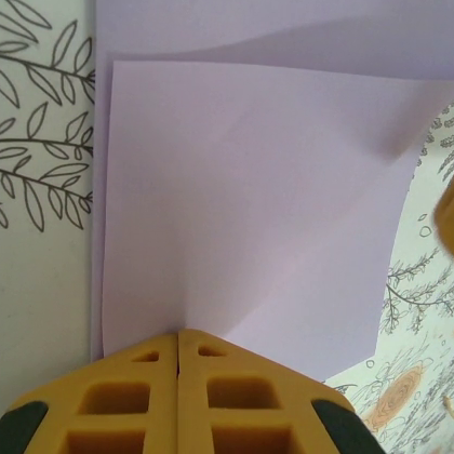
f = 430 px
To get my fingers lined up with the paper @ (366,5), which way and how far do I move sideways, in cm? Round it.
right 4 cm

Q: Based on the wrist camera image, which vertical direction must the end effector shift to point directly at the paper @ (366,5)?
up

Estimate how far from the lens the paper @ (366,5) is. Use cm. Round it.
8 cm

